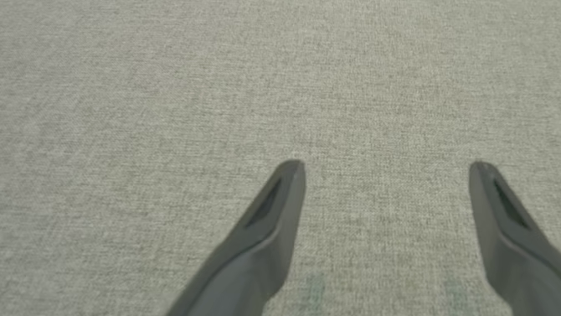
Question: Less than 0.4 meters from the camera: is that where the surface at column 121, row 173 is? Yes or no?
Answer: yes

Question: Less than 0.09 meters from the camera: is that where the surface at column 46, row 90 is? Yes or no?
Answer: no

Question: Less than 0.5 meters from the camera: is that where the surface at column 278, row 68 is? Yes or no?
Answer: yes

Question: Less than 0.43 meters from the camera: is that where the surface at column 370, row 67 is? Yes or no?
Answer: yes

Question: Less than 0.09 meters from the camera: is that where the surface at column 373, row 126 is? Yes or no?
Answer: no

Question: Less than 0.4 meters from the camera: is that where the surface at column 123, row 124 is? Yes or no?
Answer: yes

